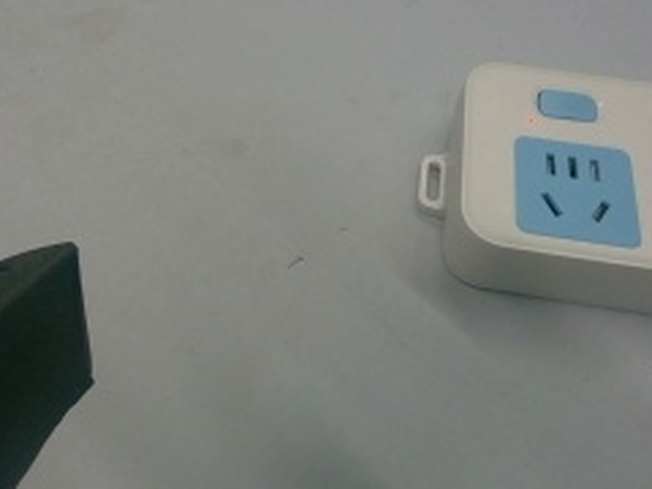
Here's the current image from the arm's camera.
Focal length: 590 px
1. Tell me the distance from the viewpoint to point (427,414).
16.5 centimeters
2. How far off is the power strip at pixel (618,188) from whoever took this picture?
16.9 centimeters
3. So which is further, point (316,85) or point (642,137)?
point (316,85)
